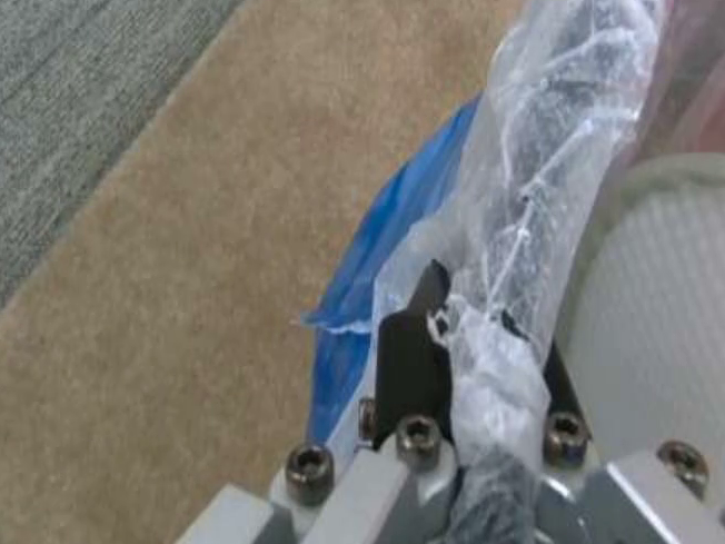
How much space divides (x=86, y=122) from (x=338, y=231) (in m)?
0.23

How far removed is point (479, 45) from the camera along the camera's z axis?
64.1cm

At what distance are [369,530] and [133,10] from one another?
1.862ft

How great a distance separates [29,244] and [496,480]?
0.44 meters

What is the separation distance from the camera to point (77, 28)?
528mm

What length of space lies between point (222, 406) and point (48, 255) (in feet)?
0.52

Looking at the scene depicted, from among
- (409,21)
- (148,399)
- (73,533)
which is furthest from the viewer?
(409,21)

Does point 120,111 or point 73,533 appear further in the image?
point 120,111

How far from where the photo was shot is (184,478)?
0.38 m

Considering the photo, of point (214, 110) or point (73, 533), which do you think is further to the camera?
point (214, 110)

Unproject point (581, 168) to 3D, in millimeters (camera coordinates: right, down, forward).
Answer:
(42, -15, 101)

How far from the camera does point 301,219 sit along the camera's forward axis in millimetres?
488

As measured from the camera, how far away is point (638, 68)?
100mm

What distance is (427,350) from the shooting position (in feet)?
0.36

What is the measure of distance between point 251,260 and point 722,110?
14.94 inches

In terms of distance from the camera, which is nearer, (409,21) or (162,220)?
(162,220)

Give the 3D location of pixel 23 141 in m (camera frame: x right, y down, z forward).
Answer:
(-0.273, -0.079, 0.466)

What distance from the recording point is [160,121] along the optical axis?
50.3 cm

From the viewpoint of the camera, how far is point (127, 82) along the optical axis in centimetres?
51.4

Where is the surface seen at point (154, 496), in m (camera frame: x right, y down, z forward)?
(-0.140, 0.114, 0.373)

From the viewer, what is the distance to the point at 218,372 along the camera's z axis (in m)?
0.42

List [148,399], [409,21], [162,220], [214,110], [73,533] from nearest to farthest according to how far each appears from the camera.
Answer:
[73,533] → [148,399] → [162,220] → [214,110] → [409,21]
